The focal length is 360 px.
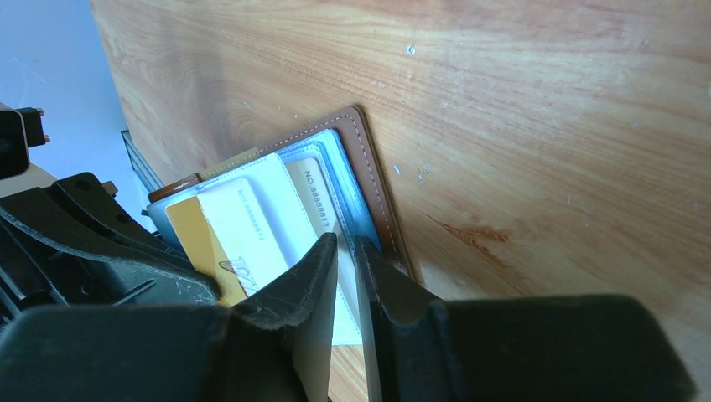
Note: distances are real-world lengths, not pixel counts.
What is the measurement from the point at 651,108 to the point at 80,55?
2.207 feet

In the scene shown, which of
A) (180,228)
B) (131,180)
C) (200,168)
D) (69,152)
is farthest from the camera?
(131,180)

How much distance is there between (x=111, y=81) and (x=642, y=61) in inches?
26.76

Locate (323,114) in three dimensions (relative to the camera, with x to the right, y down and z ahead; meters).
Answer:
(-0.012, -0.036, 0.151)

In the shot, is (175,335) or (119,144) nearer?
(175,335)

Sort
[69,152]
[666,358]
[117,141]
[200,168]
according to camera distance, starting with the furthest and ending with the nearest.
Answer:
1. [117,141]
2. [69,152]
3. [200,168]
4. [666,358]

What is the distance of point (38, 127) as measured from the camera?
216 mm

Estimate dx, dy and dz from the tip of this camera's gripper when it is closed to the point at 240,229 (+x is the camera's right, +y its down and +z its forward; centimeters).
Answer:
(-4.5, -0.4, 1.6)

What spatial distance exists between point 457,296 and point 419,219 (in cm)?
3.0

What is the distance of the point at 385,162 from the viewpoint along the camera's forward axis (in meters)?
0.132

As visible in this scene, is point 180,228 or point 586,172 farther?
point 180,228

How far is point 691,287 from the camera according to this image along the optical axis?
7.3 cm

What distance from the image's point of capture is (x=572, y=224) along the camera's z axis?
8.7 cm

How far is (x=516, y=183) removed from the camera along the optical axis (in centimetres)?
9.4

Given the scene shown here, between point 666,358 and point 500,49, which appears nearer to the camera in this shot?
point 666,358

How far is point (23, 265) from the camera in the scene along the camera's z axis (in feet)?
0.604

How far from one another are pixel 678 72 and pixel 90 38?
668 millimetres

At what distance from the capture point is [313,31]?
0.452 feet

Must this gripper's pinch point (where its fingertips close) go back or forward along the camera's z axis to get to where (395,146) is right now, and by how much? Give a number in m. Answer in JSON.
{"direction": "back", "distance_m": 0.025}

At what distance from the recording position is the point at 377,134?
0.130 metres

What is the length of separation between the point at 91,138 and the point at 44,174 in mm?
452

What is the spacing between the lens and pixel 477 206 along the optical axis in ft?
0.349

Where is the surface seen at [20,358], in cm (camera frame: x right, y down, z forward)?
(-2.9, 1.4, 3.1)

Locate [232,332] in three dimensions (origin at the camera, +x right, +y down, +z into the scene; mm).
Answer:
(-13, 14, 38)

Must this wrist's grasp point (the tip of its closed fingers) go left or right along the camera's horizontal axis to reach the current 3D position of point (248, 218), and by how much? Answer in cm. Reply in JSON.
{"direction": "left", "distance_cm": 4.1}

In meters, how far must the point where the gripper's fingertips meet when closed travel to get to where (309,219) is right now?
0.016

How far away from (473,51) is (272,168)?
0.091 m
